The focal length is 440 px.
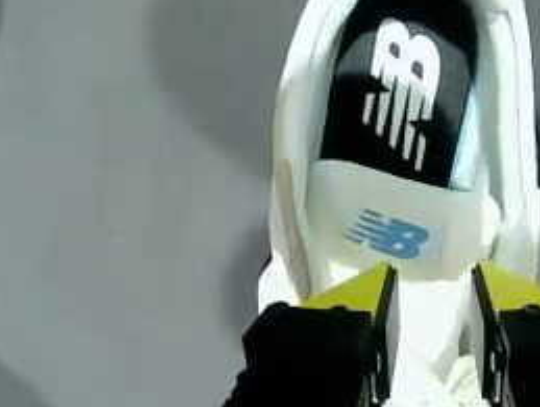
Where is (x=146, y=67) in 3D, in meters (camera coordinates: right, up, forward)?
(-0.071, 0.069, 0.232)

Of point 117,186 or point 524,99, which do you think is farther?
point 117,186

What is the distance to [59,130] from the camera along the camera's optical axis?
254 mm

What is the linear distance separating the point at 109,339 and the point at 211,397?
0.246 feet

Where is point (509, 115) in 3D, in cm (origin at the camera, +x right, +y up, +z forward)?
(6.9, 2.5, 11.3)

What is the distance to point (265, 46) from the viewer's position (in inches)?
8.44

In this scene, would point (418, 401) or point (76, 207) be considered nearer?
point (418, 401)

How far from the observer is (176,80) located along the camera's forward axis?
0.752ft

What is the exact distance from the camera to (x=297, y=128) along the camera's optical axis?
5.11 inches

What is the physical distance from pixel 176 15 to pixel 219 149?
0.245 feet

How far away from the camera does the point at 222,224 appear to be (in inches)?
9.43

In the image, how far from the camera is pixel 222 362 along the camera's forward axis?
26.1 centimetres

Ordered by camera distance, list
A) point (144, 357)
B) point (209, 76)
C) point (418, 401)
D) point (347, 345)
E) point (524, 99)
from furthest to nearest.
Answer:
point (144, 357) → point (209, 76) → point (418, 401) → point (524, 99) → point (347, 345)

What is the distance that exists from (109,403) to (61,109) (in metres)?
0.203

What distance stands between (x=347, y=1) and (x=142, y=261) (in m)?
0.195

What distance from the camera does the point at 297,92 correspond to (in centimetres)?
12.9

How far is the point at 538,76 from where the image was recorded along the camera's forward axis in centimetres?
18.6

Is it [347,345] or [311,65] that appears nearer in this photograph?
[347,345]

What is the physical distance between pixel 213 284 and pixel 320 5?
171mm

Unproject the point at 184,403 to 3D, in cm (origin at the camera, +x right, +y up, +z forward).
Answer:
(-6.8, -13.4, 27.7)

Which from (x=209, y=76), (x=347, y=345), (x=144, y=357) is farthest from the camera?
(x=144, y=357)

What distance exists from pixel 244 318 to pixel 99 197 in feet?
0.355

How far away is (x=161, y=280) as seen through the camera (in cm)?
25.7
